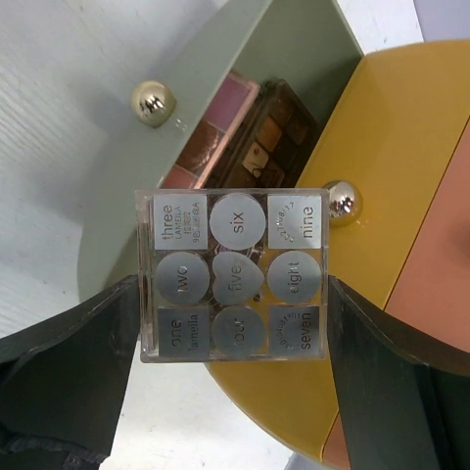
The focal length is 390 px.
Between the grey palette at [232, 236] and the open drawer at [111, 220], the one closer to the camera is the grey palette.
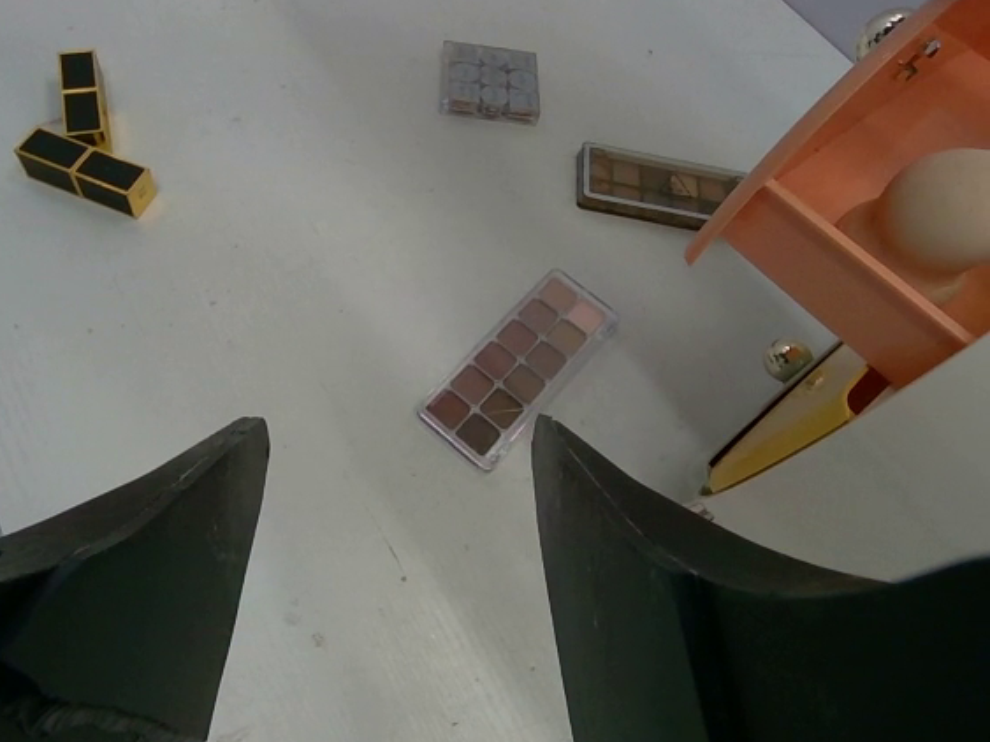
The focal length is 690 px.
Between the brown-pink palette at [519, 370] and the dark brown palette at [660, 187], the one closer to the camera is the brown-pink palette.
